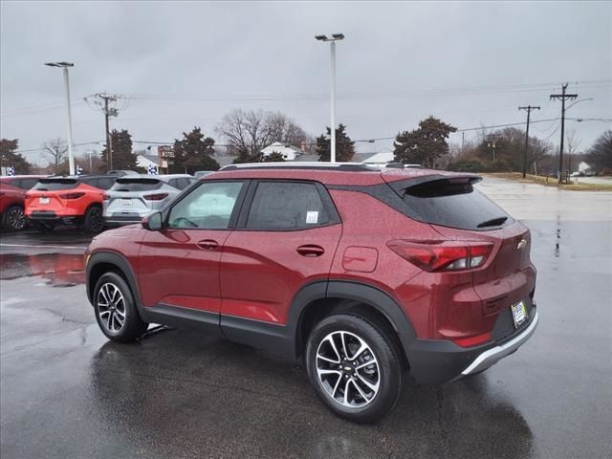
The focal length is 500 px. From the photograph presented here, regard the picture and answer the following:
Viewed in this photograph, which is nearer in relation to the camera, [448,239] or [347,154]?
[448,239]

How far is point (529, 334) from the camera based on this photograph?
3.52m

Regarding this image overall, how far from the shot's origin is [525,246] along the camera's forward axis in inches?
143

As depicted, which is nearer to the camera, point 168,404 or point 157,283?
point 168,404

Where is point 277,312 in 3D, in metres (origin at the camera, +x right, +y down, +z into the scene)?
(-0.21, 0.61, 3.64)

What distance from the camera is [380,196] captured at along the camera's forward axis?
11.0 ft

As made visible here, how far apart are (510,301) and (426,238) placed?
77 cm

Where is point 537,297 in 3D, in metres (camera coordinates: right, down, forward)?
(3.04, 0.90, 6.50)

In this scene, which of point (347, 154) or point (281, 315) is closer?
point (281, 315)

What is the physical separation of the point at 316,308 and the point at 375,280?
619 mm

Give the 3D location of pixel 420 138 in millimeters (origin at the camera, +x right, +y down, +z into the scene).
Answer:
(15218, -12162, 66062)

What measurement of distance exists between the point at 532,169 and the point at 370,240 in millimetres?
78398

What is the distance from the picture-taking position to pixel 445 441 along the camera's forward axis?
3129 millimetres

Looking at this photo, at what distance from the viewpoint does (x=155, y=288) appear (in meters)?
4.49

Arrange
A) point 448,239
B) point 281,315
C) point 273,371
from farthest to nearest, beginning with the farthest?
point 273,371, point 281,315, point 448,239

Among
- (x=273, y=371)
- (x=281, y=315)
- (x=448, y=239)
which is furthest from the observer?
(x=273, y=371)

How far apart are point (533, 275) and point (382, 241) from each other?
4.57 feet

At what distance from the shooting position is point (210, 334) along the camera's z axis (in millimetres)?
4180

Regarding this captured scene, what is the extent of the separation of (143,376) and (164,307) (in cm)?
60

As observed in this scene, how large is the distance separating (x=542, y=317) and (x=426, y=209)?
3.25m

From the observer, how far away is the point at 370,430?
3277 millimetres

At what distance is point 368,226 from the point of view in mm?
3273

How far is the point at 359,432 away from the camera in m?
3.26
